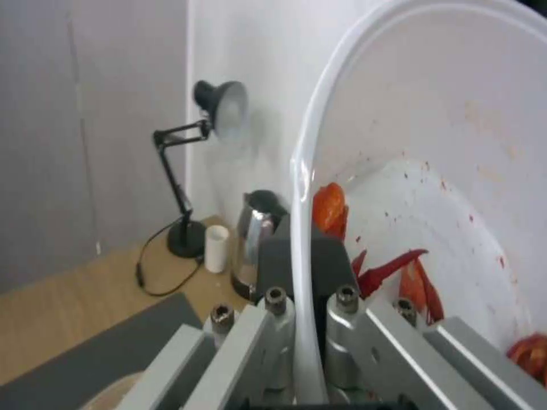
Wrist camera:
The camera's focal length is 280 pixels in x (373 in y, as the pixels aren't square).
[request] Please compare the point at (122, 307) and the point at (19, 371) and say which is nearer to the camera.
[reply] The point at (19, 371).
[request] Please compare the point at (134, 169) and the point at (298, 17) and say which is nearer to the camera.
[reply] The point at (298, 17).
[request] Please compare the point at (133, 367) and the point at (241, 66) and say which is nearer to the camera.
[reply] The point at (133, 367).
